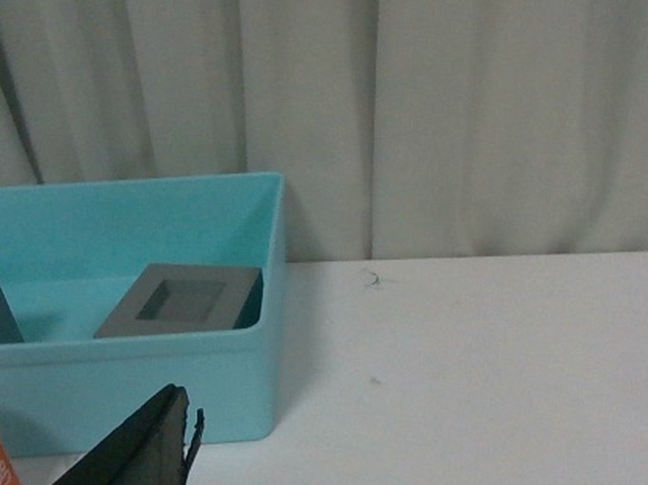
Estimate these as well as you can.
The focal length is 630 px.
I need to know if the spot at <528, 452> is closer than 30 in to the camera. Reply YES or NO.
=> YES
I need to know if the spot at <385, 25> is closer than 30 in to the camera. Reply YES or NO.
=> YES
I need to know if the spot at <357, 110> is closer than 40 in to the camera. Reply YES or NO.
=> YES
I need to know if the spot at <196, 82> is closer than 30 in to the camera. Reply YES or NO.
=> YES
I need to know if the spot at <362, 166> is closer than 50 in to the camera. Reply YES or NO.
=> YES
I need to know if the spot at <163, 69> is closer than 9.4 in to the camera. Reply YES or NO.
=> NO
